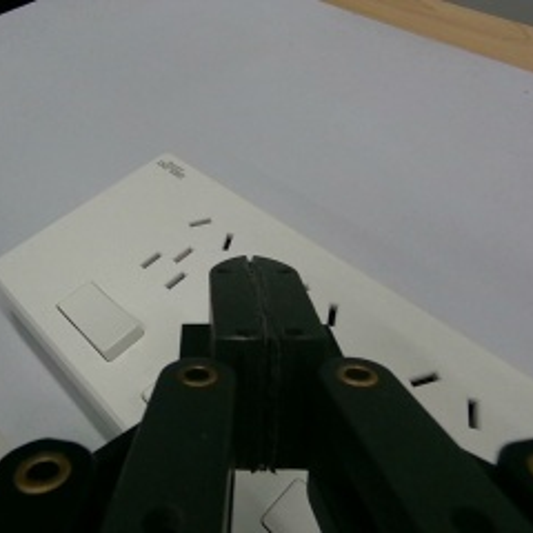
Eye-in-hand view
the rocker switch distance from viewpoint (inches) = 5.8
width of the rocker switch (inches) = 0.6
